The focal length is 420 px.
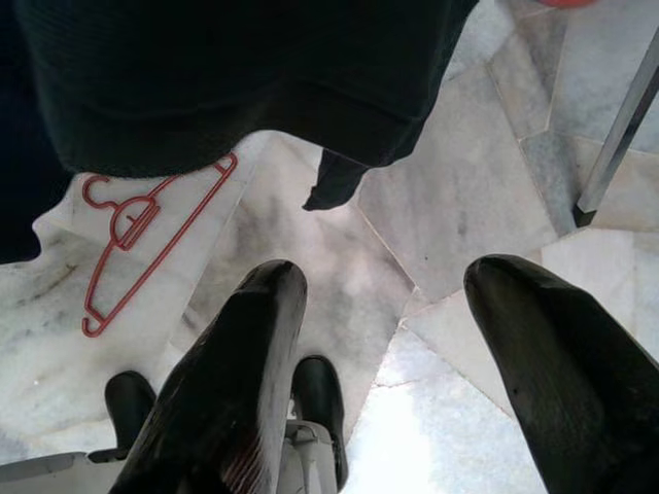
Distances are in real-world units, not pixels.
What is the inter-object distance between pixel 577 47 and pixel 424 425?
660mm

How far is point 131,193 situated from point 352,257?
1.210ft

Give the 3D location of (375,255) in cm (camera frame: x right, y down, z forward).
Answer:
(7.1, 1.7, 65.7)

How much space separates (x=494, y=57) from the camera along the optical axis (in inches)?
27.17

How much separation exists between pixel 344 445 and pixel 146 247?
429 mm

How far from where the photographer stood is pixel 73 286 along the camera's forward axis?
657mm

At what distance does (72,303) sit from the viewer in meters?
0.654

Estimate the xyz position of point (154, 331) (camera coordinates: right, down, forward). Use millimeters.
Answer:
(-272, 134, 648)

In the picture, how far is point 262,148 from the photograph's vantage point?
2.217ft

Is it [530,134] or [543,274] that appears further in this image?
[530,134]

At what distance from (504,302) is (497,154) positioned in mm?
651

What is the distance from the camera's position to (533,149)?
0.674m

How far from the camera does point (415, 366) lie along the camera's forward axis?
0.638 m

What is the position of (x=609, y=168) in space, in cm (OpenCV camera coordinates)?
(37.9, -10.5, 56.7)

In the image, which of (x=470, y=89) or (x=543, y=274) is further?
(x=470, y=89)

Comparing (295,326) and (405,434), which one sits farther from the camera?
(405,434)

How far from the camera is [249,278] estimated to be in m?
0.090

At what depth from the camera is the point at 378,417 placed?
24.85 inches

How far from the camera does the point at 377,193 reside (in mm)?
667

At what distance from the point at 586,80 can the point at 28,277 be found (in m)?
0.955

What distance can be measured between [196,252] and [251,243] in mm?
89
